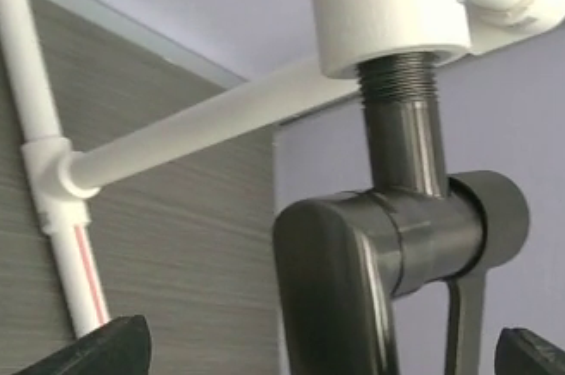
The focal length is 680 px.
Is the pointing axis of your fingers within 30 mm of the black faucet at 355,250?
yes

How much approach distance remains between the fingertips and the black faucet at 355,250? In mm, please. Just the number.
12

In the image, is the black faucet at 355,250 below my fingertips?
no

